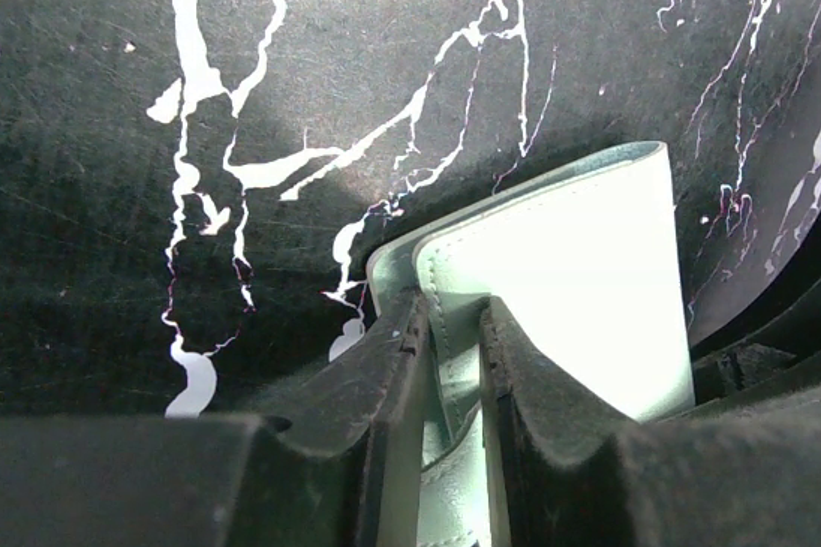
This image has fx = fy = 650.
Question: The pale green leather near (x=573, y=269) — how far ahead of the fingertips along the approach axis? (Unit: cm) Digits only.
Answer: 1.0

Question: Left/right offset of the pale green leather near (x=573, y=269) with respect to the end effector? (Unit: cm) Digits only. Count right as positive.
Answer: 2.9

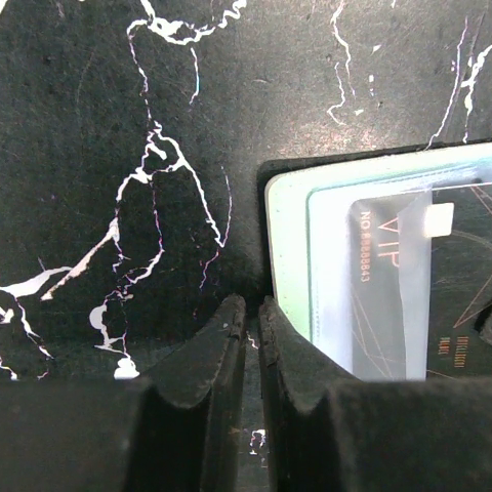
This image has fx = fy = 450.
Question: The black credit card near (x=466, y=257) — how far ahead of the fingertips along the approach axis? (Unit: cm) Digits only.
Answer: 0.8

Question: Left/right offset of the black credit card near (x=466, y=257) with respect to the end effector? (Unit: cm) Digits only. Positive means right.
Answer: 7.1

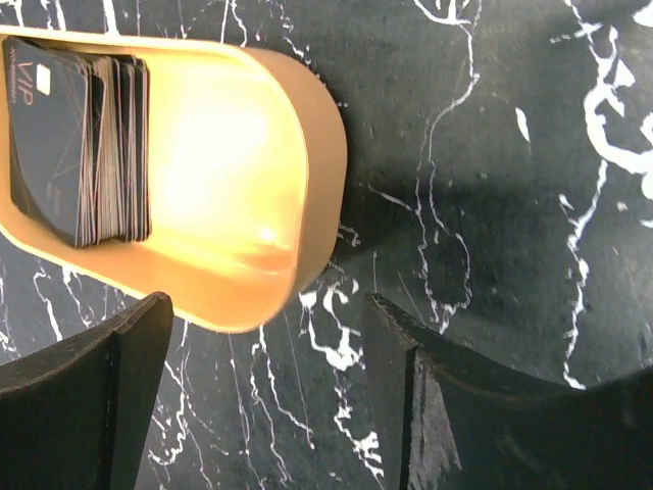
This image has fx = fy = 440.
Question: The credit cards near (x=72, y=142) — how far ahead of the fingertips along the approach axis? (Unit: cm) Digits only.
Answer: 8.0

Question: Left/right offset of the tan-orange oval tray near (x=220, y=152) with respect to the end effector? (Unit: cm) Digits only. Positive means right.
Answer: -2.0

